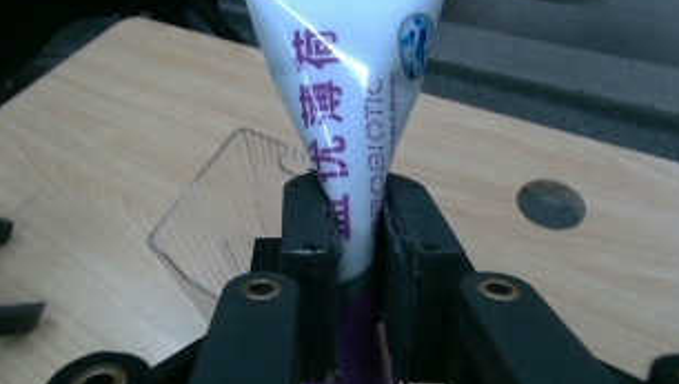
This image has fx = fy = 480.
Input: The point at (349, 302) is how far from the camera?
Output: In this image, the depth of the point at (349, 302) is roughly 0.095 metres.
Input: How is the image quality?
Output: The image is a bit soft and grainy, but the main objects are still clear.
Input: Which is nearer to us in this shot, the tube at (342, 92) or the point at (7, 238)?
Output: For the tube at (342, 92) versus the point at (7, 238), closer to the camera is the tube at (342, 92).
Input: Let me know how far beyond the point at (487, 243) the point at (540, 16) sits along the viewing direction.
Output: Subtracting the depth of the point at (487, 243) from that of the point at (540, 16) gives 1.184 metres.
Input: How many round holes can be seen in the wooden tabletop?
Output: There is one round hole in the tabletop.
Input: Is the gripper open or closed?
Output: Closed around an object
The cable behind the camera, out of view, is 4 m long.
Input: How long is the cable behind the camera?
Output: 4 m
Input: So how far away from us is the point at (41, 56) in this picture?
Output: From where the picture was taken, the point at (41, 56) is about 1.504 metres away.
